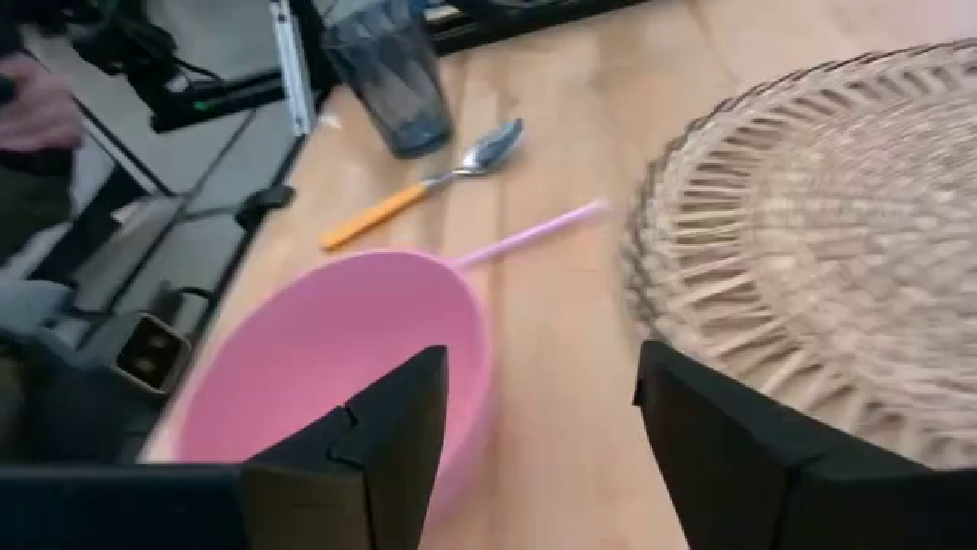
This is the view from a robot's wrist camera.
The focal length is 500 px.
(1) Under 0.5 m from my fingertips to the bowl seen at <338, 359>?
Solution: Yes.
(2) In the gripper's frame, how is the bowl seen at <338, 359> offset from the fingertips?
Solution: Left 0.097 m / down 0.085 m / forward 0.149 m.
